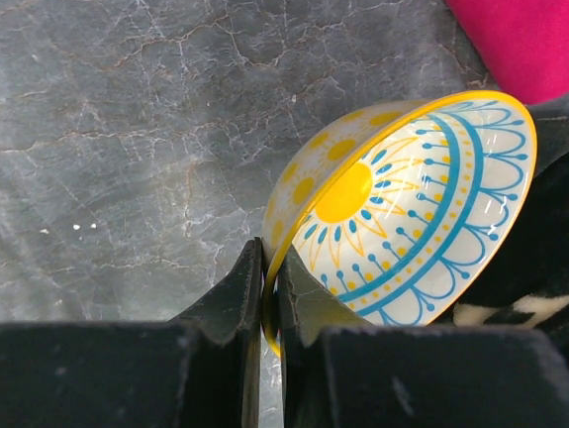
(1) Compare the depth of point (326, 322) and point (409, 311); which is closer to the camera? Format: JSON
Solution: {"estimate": "point (326, 322)"}
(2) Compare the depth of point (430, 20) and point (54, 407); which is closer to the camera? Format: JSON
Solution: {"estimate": "point (54, 407)"}
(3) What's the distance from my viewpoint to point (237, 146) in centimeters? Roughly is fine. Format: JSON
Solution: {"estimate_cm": 19}
